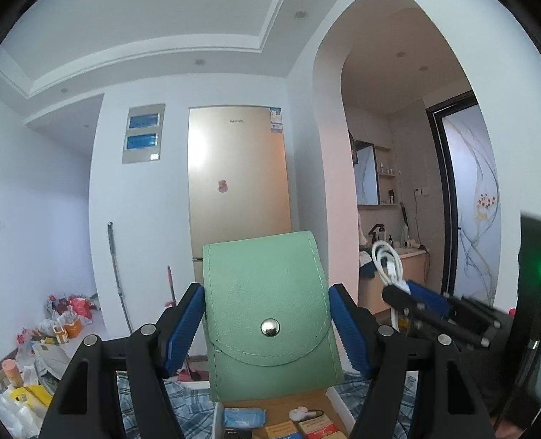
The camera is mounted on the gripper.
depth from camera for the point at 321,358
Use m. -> 0.09 m
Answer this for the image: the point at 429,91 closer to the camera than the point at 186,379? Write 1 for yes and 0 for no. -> 0
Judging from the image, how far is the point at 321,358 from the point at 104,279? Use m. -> 1.84 m
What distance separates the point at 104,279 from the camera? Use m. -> 1.30 m
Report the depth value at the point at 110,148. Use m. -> 1.34 m
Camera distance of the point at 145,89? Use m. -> 1.41 m
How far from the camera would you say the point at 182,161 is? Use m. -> 1.50 m
